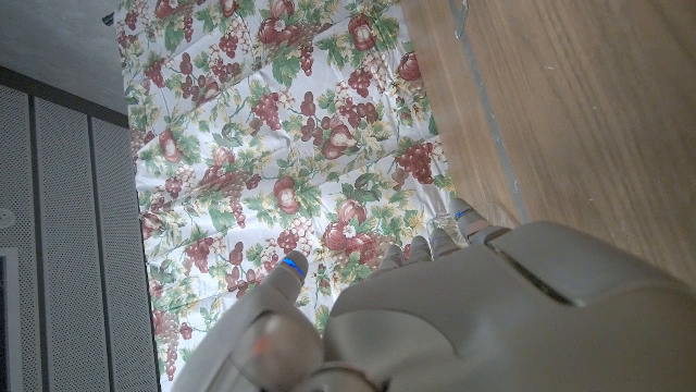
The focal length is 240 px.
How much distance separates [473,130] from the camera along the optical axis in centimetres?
31.4

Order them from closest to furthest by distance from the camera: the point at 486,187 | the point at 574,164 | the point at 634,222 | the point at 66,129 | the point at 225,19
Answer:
the point at 634,222 → the point at 574,164 → the point at 486,187 → the point at 225,19 → the point at 66,129

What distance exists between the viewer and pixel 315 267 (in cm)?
56.7

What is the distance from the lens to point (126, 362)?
0.97 meters

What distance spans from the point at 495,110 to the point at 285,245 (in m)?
0.50

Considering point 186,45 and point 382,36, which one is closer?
point 382,36

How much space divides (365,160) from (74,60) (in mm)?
1321

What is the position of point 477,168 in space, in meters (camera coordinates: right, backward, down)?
(0.178, -0.334, -0.051)

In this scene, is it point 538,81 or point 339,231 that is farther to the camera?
point 339,231

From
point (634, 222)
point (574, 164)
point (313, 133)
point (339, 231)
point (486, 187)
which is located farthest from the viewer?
point (313, 133)

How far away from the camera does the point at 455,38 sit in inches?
11.69

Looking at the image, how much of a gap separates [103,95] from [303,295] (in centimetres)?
142.5

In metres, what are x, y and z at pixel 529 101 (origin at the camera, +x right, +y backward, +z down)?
(0.138, -0.186, -0.075)

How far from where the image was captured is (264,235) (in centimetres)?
61.1

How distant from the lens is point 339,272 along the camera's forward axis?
54.9 centimetres

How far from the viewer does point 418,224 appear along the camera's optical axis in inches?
20.07

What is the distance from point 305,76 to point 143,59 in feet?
1.84

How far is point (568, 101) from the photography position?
0.15m

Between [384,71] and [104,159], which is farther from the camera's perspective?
[104,159]

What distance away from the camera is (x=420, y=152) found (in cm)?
52.8

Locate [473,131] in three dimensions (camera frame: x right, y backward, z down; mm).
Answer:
(162, -315, -92)

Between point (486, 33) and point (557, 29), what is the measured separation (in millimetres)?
94

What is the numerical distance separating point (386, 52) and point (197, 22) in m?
0.57
